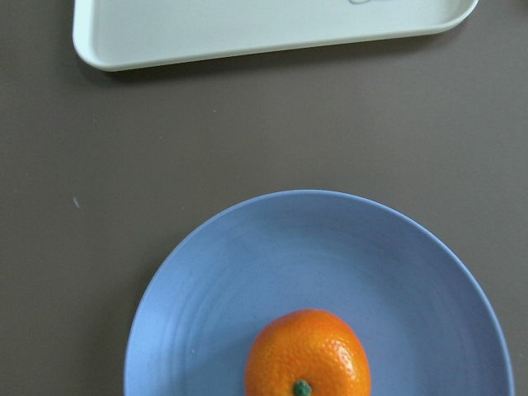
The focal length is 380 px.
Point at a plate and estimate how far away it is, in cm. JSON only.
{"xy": [279, 253], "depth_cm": 25.3}
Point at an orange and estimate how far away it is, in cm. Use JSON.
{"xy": [307, 354], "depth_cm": 20.0}
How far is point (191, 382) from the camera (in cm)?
24.3
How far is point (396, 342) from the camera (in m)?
0.236
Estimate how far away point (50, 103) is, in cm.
30.9
